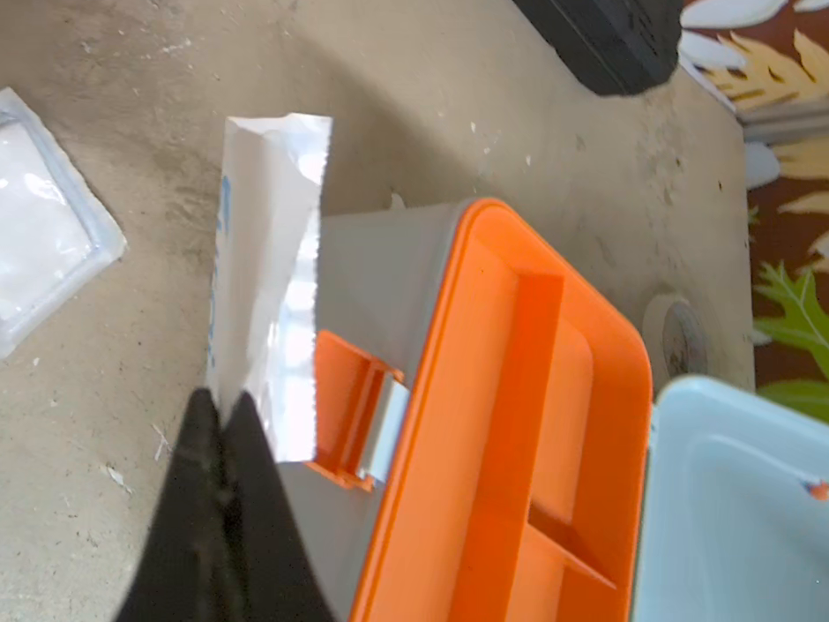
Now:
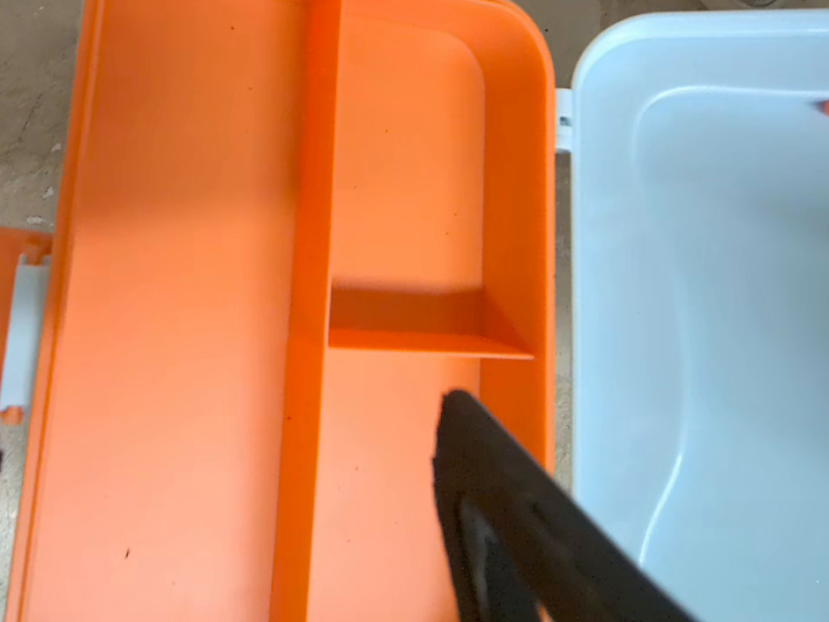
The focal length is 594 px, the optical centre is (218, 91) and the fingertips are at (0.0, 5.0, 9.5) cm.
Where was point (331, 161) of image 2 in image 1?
[542, 401]
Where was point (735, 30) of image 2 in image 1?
[760, 412]
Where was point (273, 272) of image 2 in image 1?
[473, 457]
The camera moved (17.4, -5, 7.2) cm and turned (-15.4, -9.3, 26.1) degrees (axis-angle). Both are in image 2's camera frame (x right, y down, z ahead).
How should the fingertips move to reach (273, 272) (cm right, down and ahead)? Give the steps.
In image 1: (473, 457)
Lens distortion: small
With the camera's turn undone = (473, 457) rotated by (15.4, 9.3, -26.1) degrees = (668, 129)
Shift in x = 668 − 273 = 395 px
Pixels from centre = 668 − 218 = 450 px
Depth = (focal length × move right − pixels from centre × move ahead) / shift = (594 × 17.4 − 450 × 7.2) / 395 = (10335.6 − 3240) / 395 = 7095.6 / 395 = 18.0 cm
Right of the camera ≈ 1.7 cm
Down from the camera ≈ 5.1 cm
From the fingertips = (right, down, depth) − fingertips = (1.7, 5.1, 18.0) − (0.0, 5.0, 9.5) = (1.7, 0.1, 8.5) cm
If I closed now, would that point be between the fingertips? no
